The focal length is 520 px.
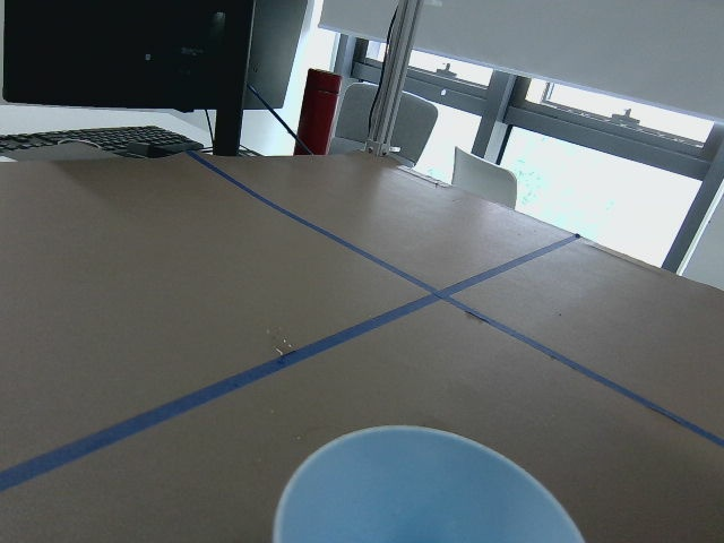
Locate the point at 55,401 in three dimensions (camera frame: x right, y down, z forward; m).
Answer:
(-0.149, 0.064, 0.253)

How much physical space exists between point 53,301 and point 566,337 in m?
0.391

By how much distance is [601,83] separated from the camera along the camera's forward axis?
1705mm

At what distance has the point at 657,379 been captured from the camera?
1.363ft

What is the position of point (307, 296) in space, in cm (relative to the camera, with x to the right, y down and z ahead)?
(-4.3, 2.1, 40.8)

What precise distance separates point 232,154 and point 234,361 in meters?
0.561

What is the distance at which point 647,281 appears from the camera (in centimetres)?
65.0

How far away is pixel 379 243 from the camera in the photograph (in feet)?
1.820

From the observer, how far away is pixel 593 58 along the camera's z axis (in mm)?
1701

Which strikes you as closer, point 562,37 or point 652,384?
point 652,384

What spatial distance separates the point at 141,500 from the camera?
21.4 centimetres

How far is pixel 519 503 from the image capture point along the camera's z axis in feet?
0.509

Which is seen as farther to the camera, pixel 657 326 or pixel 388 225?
pixel 388 225

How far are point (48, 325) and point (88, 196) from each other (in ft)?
0.748

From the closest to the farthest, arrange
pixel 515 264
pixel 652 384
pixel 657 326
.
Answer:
pixel 652 384 → pixel 657 326 → pixel 515 264

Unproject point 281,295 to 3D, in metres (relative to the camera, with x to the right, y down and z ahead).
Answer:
(-0.062, 0.020, 0.401)

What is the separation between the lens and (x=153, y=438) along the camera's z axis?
24.5 cm

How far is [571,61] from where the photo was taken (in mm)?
1741

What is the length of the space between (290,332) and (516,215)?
0.536m

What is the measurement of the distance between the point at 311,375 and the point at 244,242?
19.8cm

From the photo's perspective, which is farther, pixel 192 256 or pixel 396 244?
pixel 396 244

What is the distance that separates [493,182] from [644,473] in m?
1.449

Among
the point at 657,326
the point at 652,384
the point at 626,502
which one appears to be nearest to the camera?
the point at 626,502
